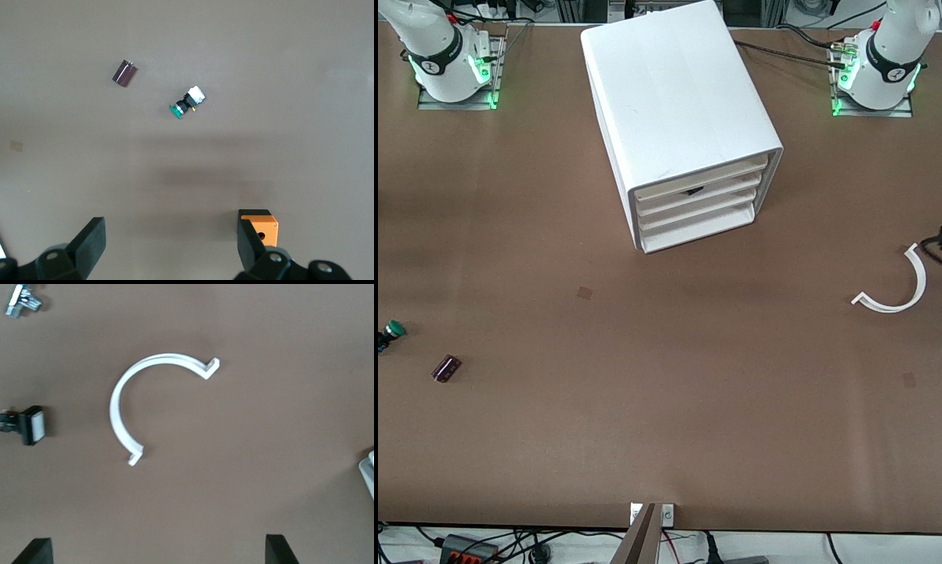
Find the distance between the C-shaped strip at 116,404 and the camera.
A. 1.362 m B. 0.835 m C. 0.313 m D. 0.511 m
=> D
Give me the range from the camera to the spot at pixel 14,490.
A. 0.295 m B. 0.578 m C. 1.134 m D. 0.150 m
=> B
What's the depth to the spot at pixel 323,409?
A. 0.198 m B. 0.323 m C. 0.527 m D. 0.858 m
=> C
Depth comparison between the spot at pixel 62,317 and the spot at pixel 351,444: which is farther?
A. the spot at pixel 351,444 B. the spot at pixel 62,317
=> A
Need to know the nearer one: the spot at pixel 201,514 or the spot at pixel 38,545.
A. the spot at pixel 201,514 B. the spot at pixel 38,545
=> B
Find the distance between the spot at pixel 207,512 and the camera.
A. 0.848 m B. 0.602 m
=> B
